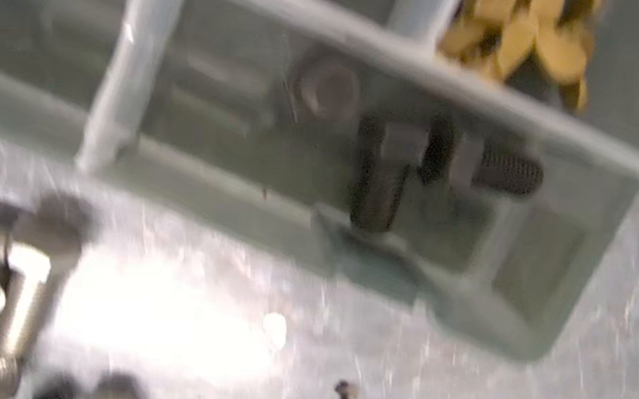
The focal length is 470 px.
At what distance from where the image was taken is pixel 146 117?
16.9 centimetres

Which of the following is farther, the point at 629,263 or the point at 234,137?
the point at 629,263

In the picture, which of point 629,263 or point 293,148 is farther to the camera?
point 629,263

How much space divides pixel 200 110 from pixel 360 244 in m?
0.075

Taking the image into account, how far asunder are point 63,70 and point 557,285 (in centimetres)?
18.2

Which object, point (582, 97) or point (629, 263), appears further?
point (629, 263)

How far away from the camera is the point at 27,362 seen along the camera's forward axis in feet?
0.614

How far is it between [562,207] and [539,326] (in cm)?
3.8

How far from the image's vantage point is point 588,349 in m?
0.221

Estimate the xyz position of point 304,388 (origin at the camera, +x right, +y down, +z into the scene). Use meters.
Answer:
(-0.008, 0.075, 0.207)

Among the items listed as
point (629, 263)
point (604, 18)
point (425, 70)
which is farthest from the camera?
point (629, 263)

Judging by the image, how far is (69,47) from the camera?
15.9 cm

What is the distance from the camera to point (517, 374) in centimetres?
21.9

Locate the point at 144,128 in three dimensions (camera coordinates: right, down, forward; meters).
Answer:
(-0.067, -0.026, 0.170)

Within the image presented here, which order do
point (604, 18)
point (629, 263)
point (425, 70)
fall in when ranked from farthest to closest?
point (629, 263) → point (604, 18) → point (425, 70)

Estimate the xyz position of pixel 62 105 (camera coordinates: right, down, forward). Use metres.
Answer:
(-0.097, -0.034, 0.163)

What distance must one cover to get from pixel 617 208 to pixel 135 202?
16.1 cm

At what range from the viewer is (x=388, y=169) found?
0.546 feet

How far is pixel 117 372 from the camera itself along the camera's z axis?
0.636ft

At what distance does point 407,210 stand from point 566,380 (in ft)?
0.335

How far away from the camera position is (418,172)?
0.584 feet

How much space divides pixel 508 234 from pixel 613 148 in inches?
2.40

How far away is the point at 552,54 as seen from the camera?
0.167 meters
